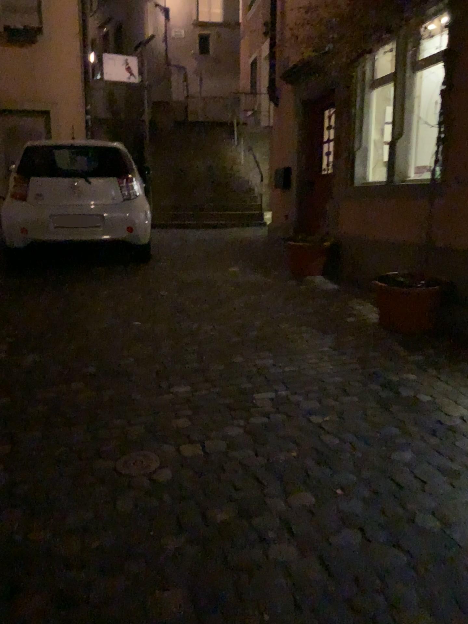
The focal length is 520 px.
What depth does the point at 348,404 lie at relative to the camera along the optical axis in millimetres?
2734

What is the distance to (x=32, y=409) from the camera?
107 inches

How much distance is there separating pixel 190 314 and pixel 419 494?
255cm

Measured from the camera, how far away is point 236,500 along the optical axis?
2.00m

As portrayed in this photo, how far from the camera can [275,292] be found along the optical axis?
15.8 feet

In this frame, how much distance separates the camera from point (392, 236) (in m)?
4.71

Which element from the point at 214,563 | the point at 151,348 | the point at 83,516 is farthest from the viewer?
the point at 151,348

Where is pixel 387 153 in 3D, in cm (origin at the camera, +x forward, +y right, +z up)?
(474, 141, 138)

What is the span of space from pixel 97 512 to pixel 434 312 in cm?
285

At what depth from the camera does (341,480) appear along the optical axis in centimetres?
210

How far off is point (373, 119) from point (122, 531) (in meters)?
4.40

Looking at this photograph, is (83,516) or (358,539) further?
(83,516)

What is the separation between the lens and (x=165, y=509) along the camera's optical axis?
195cm

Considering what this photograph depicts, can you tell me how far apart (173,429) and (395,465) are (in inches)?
40.5

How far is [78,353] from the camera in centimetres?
345

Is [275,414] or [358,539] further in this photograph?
[275,414]

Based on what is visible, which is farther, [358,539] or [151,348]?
[151,348]

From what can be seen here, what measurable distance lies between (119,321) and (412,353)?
2.18 metres

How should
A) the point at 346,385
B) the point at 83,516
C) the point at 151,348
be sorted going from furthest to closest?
the point at 151,348 > the point at 346,385 > the point at 83,516

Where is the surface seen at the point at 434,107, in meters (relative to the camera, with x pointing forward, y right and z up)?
(3.93, 1.52, 1.50)

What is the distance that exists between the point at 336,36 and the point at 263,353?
8.77 ft

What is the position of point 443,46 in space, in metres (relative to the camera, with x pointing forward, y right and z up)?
(3.78, 1.53, 1.88)

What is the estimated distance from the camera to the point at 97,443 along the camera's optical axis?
2387 millimetres
